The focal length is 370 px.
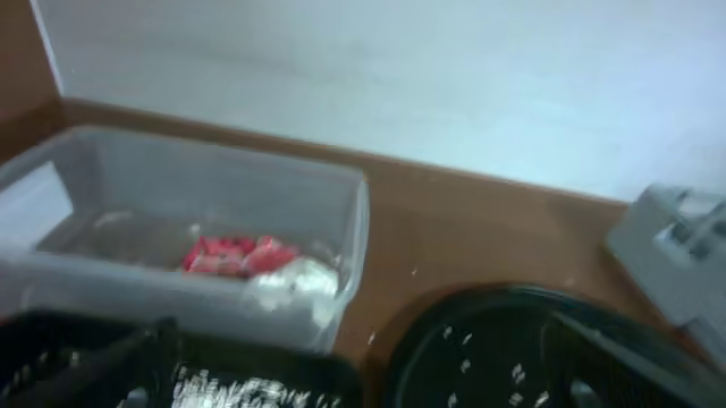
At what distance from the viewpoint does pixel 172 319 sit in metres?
0.288

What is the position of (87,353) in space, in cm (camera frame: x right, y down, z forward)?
(-22.5, 12.1, 29.7)

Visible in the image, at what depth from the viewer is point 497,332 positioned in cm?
39.0

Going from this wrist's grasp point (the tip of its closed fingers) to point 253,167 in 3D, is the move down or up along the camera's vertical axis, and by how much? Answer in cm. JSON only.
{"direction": "up", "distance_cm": 7.6}

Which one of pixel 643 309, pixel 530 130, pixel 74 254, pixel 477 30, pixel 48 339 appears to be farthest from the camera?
pixel 530 130

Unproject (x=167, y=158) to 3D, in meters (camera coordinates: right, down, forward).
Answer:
(-0.219, -0.053, 0.408)

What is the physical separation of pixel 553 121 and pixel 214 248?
0.553 m

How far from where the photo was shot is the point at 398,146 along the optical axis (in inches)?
25.94

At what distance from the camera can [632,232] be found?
523mm

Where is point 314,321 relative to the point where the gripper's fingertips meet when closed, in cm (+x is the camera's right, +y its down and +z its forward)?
(-3.7, 5.6, 18.9)

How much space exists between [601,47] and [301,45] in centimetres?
45.3

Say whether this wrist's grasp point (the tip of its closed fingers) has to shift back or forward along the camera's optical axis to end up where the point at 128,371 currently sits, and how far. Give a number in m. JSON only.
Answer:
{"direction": "back", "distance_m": 0.021}

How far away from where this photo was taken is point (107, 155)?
0.408 m

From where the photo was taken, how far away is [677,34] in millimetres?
523

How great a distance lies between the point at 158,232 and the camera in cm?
43.2

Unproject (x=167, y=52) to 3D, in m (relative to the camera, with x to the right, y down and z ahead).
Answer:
(-0.323, -0.250, 0.598)

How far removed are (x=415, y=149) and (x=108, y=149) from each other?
455 mm

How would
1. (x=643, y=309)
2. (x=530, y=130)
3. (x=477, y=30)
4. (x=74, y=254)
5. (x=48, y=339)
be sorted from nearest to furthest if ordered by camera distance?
(x=48, y=339) → (x=74, y=254) → (x=643, y=309) → (x=477, y=30) → (x=530, y=130)

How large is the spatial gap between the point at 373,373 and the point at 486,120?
1.489ft

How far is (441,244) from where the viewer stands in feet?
1.647

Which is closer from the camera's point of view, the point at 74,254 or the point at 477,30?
the point at 74,254

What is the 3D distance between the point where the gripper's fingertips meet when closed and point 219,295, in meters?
0.202

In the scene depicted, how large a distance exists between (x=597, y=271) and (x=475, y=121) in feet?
0.959

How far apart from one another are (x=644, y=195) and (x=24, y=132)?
3.023 ft

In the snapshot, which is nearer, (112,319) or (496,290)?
(112,319)

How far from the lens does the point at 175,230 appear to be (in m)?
0.439
